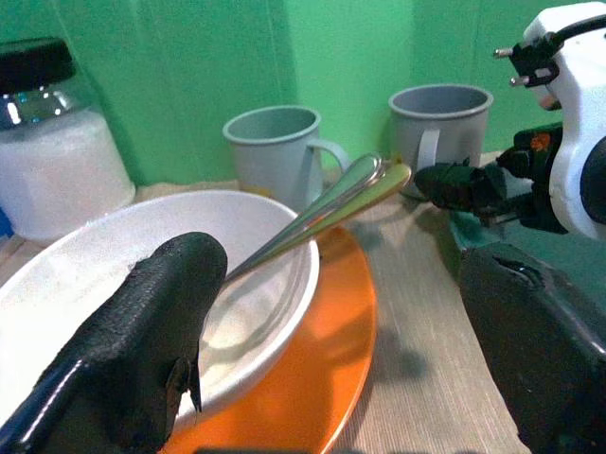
> Camera distance of the white bowl at (113,275)?
A. 57.4 cm B. 36.7 cm C. 89.8 cm D. 23.4 cm
D
> How far is the spot at (10,146) from where the picture was taken?
A. 102.1 cm B. 29.1 cm C. 54.5 cm
B
> Does the gap between the lens and the spot at (223,340) exceed 13 cm?
A. No B. Yes
B
> Does the camera see the spot at (536,439) at a greater distance than the spot at (302,275)?
A. Yes B. No
B
> Measure the spot at (171,162) to the white bowl at (113,275), straight line.
A. 9.4 cm B. 20.4 cm
B
> i need the depth for the spot at (338,416)
A. 28.3 cm B. 70.4 cm C. 17.9 cm D. 44.6 cm
C
> Estimate the distance from the camera to the spot at (306,396).
A. 36.0 cm B. 19.2 cm
B
> Looking at this photo, what's the depth of the spot at (171,162)?
A. 20.4 cm B. 82.3 cm C. 41.0 cm D. 10.2 cm
C
